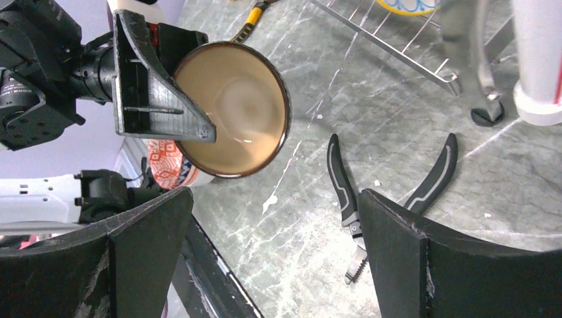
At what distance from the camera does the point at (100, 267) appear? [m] 0.077 m
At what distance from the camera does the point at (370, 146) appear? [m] 0.310 m
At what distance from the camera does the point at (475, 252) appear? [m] 0.064 m
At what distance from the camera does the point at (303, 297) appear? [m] 0.333 m
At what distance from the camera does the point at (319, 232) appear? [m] 0.334 m
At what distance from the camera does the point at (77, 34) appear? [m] 0.271 m
